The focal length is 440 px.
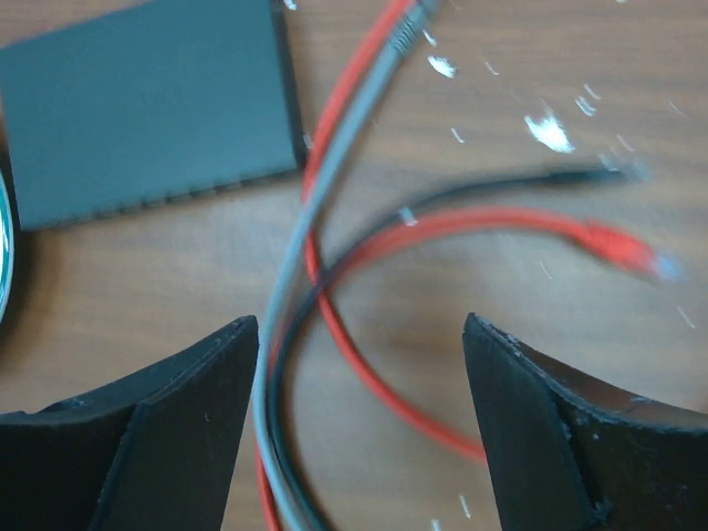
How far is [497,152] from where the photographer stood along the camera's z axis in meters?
0.211

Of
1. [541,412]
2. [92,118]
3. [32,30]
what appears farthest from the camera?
[32,30]

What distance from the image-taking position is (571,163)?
8.07 inches

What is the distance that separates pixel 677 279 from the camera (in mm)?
197

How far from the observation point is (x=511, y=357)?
10.8 centimetres

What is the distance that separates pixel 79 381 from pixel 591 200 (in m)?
0.298

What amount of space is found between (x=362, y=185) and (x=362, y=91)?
4.8cm

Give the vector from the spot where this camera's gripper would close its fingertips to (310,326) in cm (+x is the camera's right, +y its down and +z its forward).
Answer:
(-2.6, 1.1, 8.0)

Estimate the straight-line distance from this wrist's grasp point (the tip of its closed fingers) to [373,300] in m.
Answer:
0.074

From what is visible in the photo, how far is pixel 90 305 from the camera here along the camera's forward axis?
254mm

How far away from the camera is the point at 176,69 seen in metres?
0.215

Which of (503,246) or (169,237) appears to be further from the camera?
(169,237)

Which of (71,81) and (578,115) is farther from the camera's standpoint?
(71,81)

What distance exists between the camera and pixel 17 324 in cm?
26.3

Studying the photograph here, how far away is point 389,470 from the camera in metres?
0.222

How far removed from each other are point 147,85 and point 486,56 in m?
0.170

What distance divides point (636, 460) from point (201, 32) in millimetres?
240

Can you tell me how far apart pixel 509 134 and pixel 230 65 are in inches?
5.47

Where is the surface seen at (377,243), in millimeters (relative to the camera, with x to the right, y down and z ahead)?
(8, -14, 222)

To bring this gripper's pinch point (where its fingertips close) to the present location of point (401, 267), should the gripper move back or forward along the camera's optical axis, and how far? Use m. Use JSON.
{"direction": "forward", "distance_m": 0.071}

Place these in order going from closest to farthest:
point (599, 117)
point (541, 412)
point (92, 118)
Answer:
point (541, 412)
point (599, 117)
point (92, 118)

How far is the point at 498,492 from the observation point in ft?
0.358

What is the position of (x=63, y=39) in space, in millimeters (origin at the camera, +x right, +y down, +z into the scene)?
(-158, -123, 227)

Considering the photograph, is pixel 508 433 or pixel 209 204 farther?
pixel 209 204

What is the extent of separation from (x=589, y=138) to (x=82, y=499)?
0.225 metres

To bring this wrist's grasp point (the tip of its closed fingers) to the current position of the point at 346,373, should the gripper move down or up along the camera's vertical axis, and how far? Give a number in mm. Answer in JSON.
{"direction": "down", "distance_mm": 34}

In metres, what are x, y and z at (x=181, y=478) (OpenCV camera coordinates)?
(-0.037, 0.042, 0.089)
